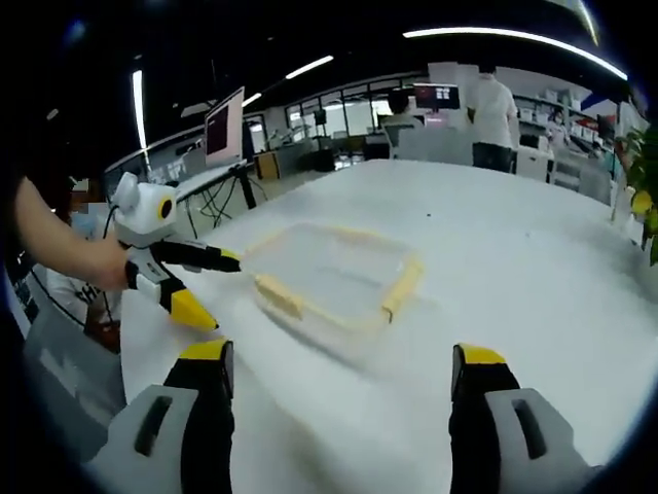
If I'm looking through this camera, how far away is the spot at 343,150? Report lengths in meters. The camera is 4.655 m from the spot at 343,150.
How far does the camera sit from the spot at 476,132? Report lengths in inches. 67.2 in, roughly.
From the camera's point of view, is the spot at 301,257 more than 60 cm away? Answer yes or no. No.
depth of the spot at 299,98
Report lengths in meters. Approximately 4.645 m.
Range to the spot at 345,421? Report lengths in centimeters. Close to 13.3 cm.
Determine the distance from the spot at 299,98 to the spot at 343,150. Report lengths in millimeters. Straight line: 2031 mm.
